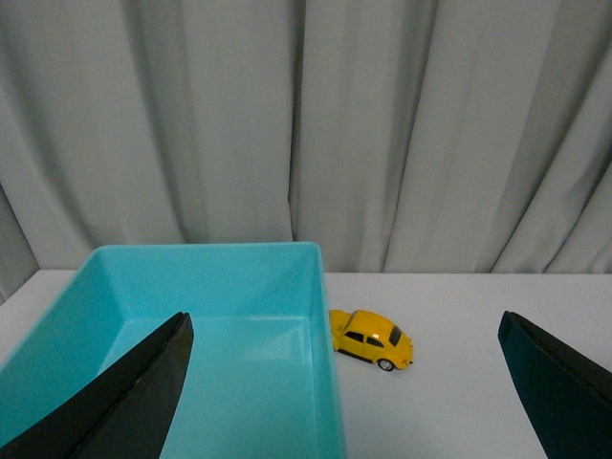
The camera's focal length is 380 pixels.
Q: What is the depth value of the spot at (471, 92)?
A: 38.6 centimetres
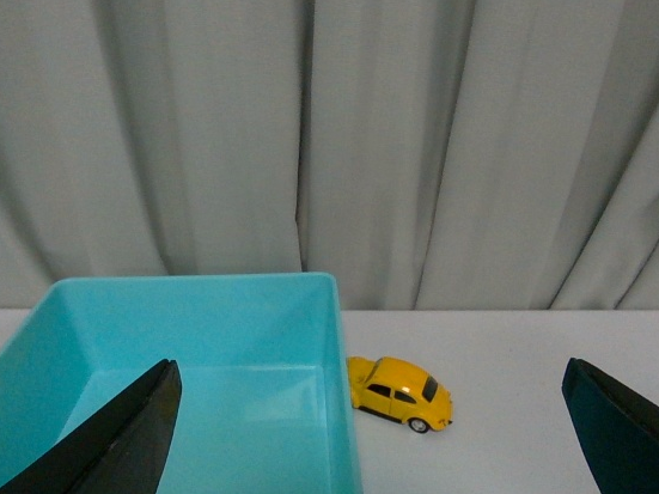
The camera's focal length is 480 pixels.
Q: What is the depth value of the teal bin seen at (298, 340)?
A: 43.8 centimetres
